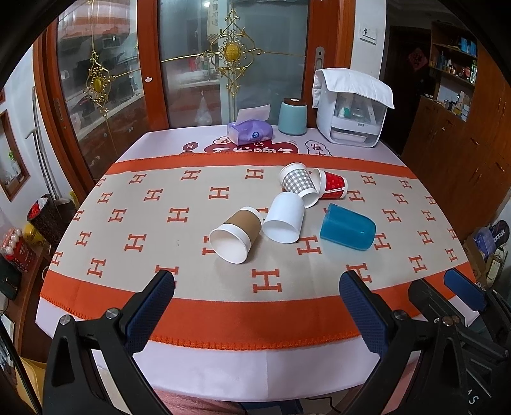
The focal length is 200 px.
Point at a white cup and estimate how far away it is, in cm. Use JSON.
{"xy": [285, 218], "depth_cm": 33.2}
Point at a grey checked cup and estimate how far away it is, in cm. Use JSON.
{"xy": [299, 184], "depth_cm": 40.1}
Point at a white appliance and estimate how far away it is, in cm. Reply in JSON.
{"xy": [351, 109], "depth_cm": 58.5}
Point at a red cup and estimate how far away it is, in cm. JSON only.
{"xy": [332, 188], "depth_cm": 41.4}
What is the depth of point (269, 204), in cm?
43.5
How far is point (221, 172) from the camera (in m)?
0.518
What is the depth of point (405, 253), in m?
0.341
